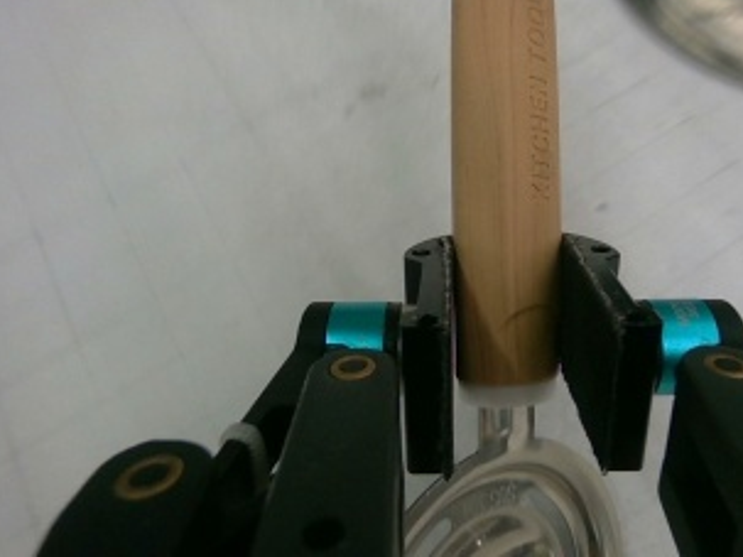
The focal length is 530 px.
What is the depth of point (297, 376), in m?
0.070
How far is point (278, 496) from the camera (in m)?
0.048
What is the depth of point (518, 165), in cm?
8.7
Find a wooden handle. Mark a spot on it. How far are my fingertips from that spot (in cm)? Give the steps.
Where the fingertips would meet: at (493, 302), depth: about 11.2 cm
Wooden handle: at (503, 20), depth: about 9.0 cm
Ahead = object depth - fingertip depth = 9.0 - 11.2 = -2.2 cm
Right of the fingertips: about 0.0 cm
Down from the fingertips: about -4.9 cm
Straight-line distance = sqrt(ahead^2 + right^2 + down^2) = sqrt((-2.2)^2 + 0.0^2 + (-4.9)^2) = 5.4 cm
